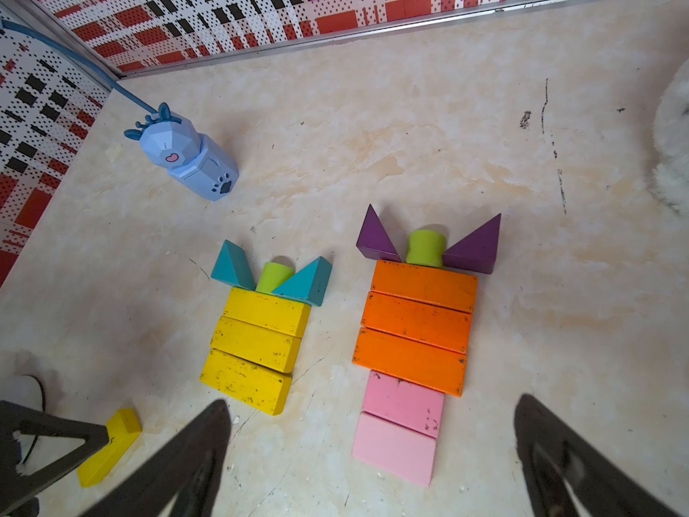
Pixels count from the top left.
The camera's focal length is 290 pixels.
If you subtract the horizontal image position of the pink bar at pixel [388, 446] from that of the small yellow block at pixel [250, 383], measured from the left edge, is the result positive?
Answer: no
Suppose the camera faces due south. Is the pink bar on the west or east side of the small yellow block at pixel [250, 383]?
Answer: west
